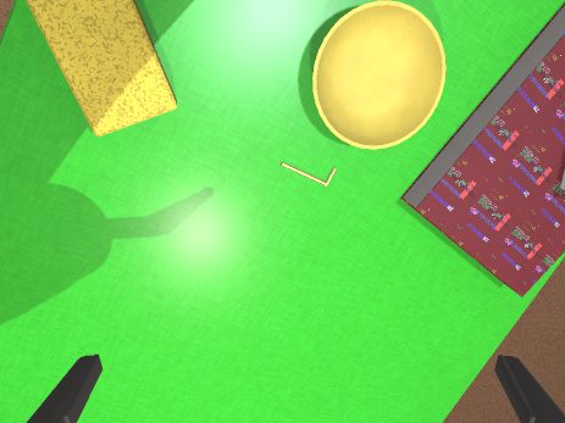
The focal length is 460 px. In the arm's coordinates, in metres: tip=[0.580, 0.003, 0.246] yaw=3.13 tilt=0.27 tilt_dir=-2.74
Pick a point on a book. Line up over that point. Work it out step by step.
Book: pixel (532, 138)
Spot straight below the gripper: (217, 149)
Error right in the image ~ 0.268 m
Error up in the image ~ 0.000 m
Image right, in the arm's axes = (cos(yaw), sin(yaw)) = (cos(3.13), sin(3.13)) = (-1.000, 0.012)
Image up, in the arm's axes = (-sin(yaw), cos(yaw)) = (-0.012, -1.000)
Move = error right * image right + error up * image up = 0.268 * (-1.000, 0.012) + 0.000 * (-0.012, -1.000) = (-0.268, 0.003) m
New position = tip + move = (0.580, 0.003) + (-0.268, 0.003) = (0.312, 0.006) m
Length of the move = sqrt((-0.268)**2 + 0.003**2) = 0.268 m
Lined up before the move (within 0.02 m)? 0.268 >= 0.02, so no
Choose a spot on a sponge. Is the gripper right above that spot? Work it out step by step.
Sponge: pixel (106, 60)
Spot straight below the gripper: (217, 149)
Error right in the image ~ -0.069 m
Error up in the image ~ 0.070 m
Image right, in the arm's axes = (cos(yaw), sin(yaw)) = (cos(3.13), sin(3.13)) = (-1.000, 0.012)
Image up, in the arm's axes = (-sin(yaw), cos(yaw)) = (-0.012, -1.000)
Move = error right * image right + error up * image up = -0.069 * (-1.000, 0.012) + 0.070 * (-0.012, -1.000) = (0.068, -0.071) m
New position = tip + move = (0.580, 0.003) + (0.068, -0.071) = (0.648, -0.068) m
Length of the move = sqrt(0.068**2 + (-0.071)**2) = 0.098 m
Lined up (within 0.02 m)? 0.098 >= 0.02, so no
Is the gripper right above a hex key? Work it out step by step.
Hex key: pixel (309, 176)
Spot straight below the gripper: (217, 149)
Error right in the image ~ 0.075 m
Error up in the image ~ -0.027 m
Image right, in the arm's axes = (cos(yaw), sin(yaw)) = (cos(3.13), sin(3.13)) = (-1.000, 0.012)
Image up, in the arm's axes = (-sin(yaw), cos(yaw)) = (-0.012, -1.000)
Move = error right * image right + error up * image up = 0.075 * (-1.000, 0.012) + (-0.027) * (-0.012, -1.000) = (-0.075, 0.028) m
New position = tip + move = (0.580, 0.003) + (-0.075, 0.028) = (0.505, 0.031) m
Length of the move = sqrt((-0.075)**2 + 0.028**2) = 0.080 m
Lined up (within 0.02 m)? 0.080 >= 0.02, so no
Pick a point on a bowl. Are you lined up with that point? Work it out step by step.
Bowl: pixel (378, 74)
Spot straight below the gripper: (217, 149)
Error right in the image ~ 0.133 m
Error up in the image ~ 0.055 m
Image right, in the arm's axes = (cos(yaw), sin(yaw)) = (cos(3.13), sin(3.13)) = (-1.000, 0.012)
Image up, in the arm's axes = (-sin(yaw), cos(yaw)) = (-0.012, -1.000)
Move = error right * image right + error up * image up = 0.133 * (-1.000, 0.012) + 0.055 * (-0.012, -1.000) = (-0.134, -0.053) m
New position = tip + move = (0.580, 0.003) + (-0.134, -0.053) = (0.446, -0.050) m
Length of the move = sqrt((-0.134)**2 + (-0.053)**2) = 0.144 m
Lined up (within 0.02 m)? 0.144 >= 0.02, so no
